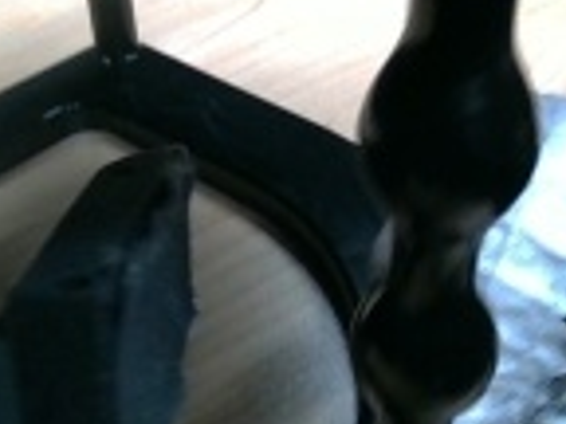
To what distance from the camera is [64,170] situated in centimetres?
29.3

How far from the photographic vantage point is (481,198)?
0.237 feet

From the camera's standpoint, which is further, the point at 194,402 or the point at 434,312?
the point at 194,402

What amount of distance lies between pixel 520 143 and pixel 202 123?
0.228 metres

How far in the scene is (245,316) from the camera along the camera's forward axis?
243mm

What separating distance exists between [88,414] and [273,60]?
288mm

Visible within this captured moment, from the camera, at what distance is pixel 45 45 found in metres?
0.360

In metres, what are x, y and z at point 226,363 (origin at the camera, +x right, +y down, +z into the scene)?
(-0.015, 0.040, 0.230)

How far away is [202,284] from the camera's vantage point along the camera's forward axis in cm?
25.2

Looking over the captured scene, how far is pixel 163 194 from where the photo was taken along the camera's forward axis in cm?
8.9

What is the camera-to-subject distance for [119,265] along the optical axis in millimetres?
75

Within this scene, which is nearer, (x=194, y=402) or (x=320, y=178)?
(x=194, y=402)

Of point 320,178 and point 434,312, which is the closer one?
point 434,312

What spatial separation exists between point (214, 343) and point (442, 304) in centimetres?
16.0

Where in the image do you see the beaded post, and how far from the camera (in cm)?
[450,143], 7.0 cm

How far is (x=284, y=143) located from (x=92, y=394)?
8.54 inches

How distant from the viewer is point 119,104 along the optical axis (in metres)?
0.304

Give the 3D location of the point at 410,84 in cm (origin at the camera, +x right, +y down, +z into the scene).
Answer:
(1.1, -1.1, 7.0)
